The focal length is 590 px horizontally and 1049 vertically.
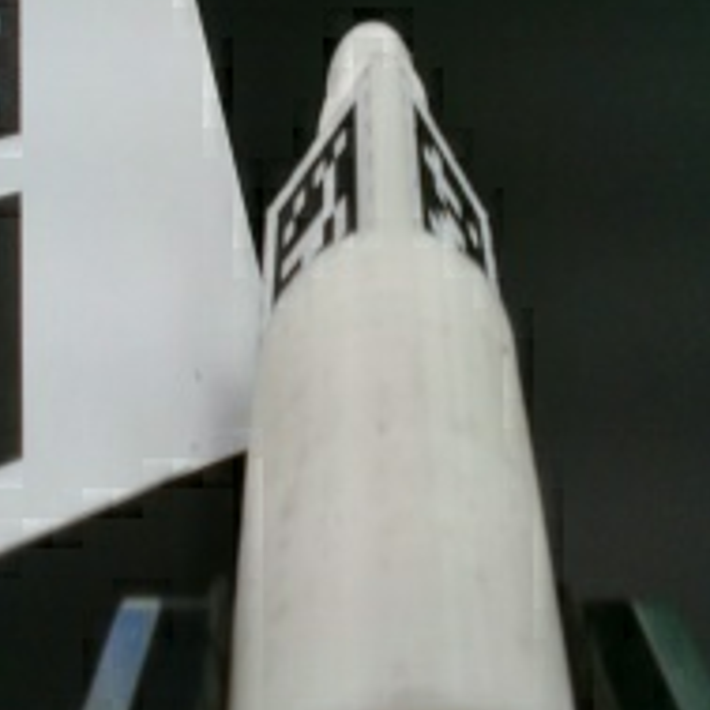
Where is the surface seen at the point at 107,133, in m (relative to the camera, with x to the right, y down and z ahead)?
(-0.063, -0.032, 0.152)

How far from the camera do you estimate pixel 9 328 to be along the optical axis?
123mm

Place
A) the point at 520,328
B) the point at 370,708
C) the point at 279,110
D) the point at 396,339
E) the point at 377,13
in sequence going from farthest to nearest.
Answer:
the point at 377,13 → the point at 279,110 → the point at 520,328 → the point at 396,339 → the point at 370,708

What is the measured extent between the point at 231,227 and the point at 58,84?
0.06 m

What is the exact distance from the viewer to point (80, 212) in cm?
13.9

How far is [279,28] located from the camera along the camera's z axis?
0.593 ft

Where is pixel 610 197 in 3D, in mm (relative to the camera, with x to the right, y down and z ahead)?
(68, -24, 158)

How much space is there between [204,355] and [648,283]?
10.5cm

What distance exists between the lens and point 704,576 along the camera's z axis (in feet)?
0.37

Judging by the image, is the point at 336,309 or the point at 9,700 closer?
the point at 336,309

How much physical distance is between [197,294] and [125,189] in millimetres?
28

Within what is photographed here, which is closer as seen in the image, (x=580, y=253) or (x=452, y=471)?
(x=452, y=471)

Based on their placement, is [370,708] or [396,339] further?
[396,339]

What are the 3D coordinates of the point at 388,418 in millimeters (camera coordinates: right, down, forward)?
(4, 4, 67)

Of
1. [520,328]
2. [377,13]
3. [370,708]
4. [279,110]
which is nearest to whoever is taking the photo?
[370,708]

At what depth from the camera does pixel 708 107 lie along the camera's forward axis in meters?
0.18

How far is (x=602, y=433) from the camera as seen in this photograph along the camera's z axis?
0.12 metres

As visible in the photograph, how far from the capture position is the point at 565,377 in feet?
0.43

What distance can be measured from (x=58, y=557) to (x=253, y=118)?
0.08 metres

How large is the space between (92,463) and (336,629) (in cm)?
7.8

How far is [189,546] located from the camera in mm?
107

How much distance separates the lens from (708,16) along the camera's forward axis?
20.5 cm
